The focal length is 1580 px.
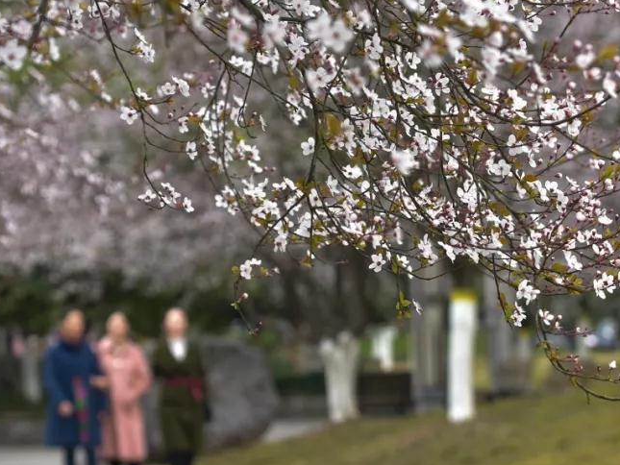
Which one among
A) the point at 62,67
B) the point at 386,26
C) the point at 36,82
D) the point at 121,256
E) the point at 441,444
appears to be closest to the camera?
the point at 386,26

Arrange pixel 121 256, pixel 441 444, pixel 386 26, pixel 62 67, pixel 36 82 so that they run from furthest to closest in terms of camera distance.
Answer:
pixel 121 256 → pixel 441 444 → pixel 36 82 → pixel 62 67 → pixel 386 26

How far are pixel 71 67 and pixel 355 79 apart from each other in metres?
7.15

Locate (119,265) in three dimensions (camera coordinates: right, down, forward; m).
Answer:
(-3.42, 0.60, 28.26)

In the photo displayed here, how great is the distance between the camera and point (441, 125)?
490cm

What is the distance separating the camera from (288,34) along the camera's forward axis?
503 centimetres

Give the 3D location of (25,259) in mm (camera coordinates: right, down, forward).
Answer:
(-5096, 491, 28167)

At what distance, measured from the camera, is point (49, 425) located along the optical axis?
1546 centimetres

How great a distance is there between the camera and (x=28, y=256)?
1102 inches

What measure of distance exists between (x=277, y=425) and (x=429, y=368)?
23.2 ft

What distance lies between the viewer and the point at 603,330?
6815 cm

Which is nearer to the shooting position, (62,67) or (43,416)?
(62,67)

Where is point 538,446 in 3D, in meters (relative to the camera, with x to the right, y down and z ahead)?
(2.12, 1.98, 14.67)

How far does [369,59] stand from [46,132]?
891cm

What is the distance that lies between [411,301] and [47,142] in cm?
501

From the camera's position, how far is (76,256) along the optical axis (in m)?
28.6

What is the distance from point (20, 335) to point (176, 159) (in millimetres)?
13795

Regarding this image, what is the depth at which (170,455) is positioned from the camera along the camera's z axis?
14495 millimetres

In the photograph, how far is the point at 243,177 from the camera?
18.7 ft

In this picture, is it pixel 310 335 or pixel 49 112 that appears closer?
pixel 49 112

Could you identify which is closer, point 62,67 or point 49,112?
point 62,67

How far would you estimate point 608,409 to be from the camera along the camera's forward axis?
16165 mm

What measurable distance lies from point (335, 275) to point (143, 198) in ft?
75.0
